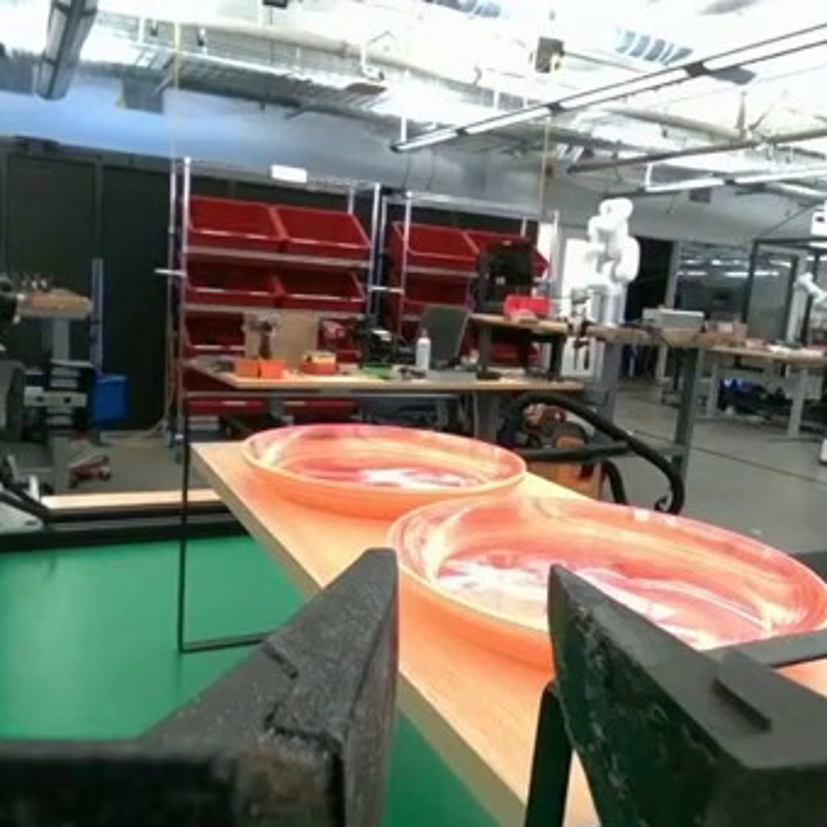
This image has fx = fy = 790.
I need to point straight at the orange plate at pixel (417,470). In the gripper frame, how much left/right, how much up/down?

Move the gripper 0.7 cm right and 12.9 cm down.

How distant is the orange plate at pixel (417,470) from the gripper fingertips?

37.2 cm from the fingertips.

